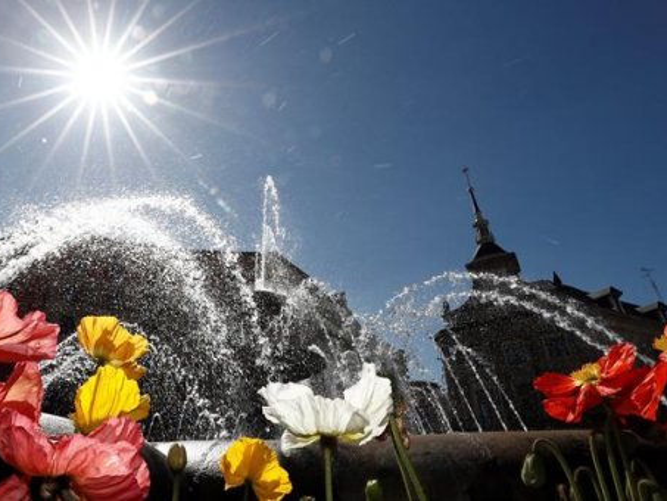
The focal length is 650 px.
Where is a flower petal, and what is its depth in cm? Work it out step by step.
Position in the image: (371, 400)
Endpoints: (365, 364), (376, 436)
Size in pixels = √((376 − 365)² + (436 − 364)²) = 73 px
Physical size ≈ 4.9 cm
Distance from the camera = focal length × physical size ÷ size in pixels = 650 × 4.9 ÷ 73 = 43.6 cm
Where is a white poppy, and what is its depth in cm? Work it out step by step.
Position in the image: (330, 411)
Endpoints: (265, 416), (392, 404)
Size in pixels = √((392 − 265)² + (416 − 404)²) = 128 px
Physical size ≈ 8.6 cm
Distance from the camera = focal length × physical size ÷ size in pixels = 650 × 8.6 ÷ 128 = 43.7 cm
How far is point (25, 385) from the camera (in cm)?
33.2
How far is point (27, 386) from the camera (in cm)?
33.2
